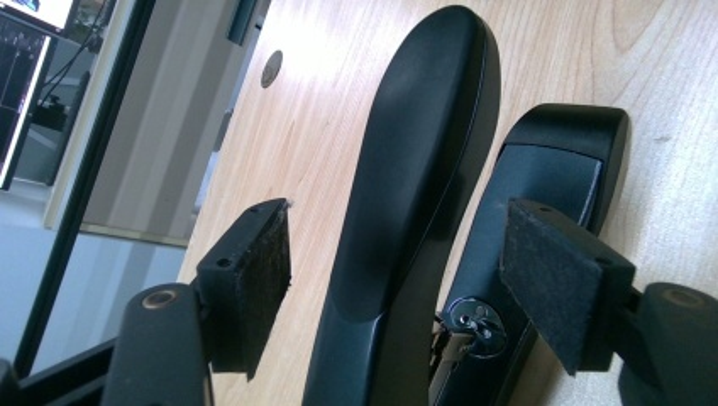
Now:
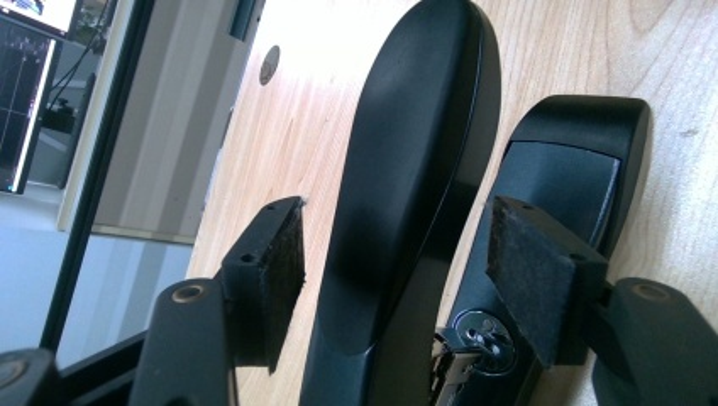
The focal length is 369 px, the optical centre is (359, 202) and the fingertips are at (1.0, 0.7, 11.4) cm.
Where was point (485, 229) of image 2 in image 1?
[482, 224]
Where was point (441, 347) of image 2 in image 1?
[438, 327]
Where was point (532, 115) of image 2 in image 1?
[524, 121]
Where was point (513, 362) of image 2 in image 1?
[503, 346]
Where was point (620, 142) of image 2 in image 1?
[602, 146]
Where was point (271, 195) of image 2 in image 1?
[270, 194]
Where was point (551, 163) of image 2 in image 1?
[541, 164]
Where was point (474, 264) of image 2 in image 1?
[469, 257]
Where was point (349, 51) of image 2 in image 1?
[352, 58]
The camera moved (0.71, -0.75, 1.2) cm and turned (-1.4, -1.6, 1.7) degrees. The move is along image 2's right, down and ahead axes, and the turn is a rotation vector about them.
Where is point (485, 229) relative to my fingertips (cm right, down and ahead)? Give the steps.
In image 1: (482, 224)
Lens distortion: small
With the camera's turn undone = (482, 224) rotated by (1.4, 1.6, -1.7) degrees = (494, 211)
Shift in y = 211 - 229 = -18 px
Pixels from centre = 211 - 202 = 9 px
Depth = (focal length * move down - pixels from centre * move ahead) / shift = (369 * (-0.75) - 9 * 1.2) / (-18) = (-276.75 - 10.8) / (-18) = -287.55 / (-18) = 16.0 cm
Right of the camera = (x - centre x) * depth / focal length = (485 - 359) * 16.0 / 369 = 5.5 cm
Down from the camera = (y - centre y) * depth / focal length = (229 - 202) * 16.0 / 369 = 1.2 cm
Offset = (right, down, depth) - fingertips = (5.5, 1.2, 16.0) - (1.0, 0.7, 11.4) = (4.5, 0.5, 4.6) cm
Is that point where the fingertips would close? no
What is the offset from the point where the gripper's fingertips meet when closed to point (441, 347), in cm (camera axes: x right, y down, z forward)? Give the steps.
In image 1: (438, 327)
Lens distortion: small
With the camera's turn undone = (438, 327) rotated by (1.4, 1.6, -1.7) degrees = (452, 315)
Shift in y = 315 - 347 = -32 px
Pixels from centre = 315 - 202 = 113 px
Depth = (focal length * move down - pixels from centre * move ahead) / shift = (369 * (-0.75) - 113 * 1.2) / (-32) = (-276.75 - 135.6) / (-32) = -412.35 / (-32) = 12.9 cm
Right of the camera = (x - centre x) * depth / focal length = (441 - 359) * 12.9 / 369 = 2.9 cm
Down from the camera = (y - centre y) * depth / focal length = (347 - 202) * 12.9 / 369 = 5.1 cm
Offset = (right, down, depth) - fingertips = (2.9, 5.1, 12.9) - (1.0, 0.7, 11.4) = (1.9, 4.4, 1.5) cm
Is that point where the fingertips would close? no
